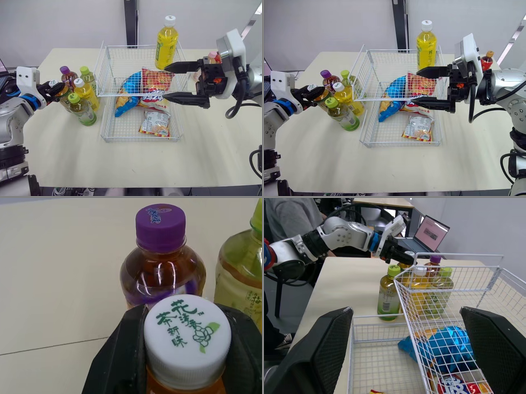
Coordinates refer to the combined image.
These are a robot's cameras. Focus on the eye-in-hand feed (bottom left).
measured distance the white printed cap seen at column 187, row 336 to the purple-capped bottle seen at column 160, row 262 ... 72 millimeters
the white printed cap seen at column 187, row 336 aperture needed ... 28 millimeters
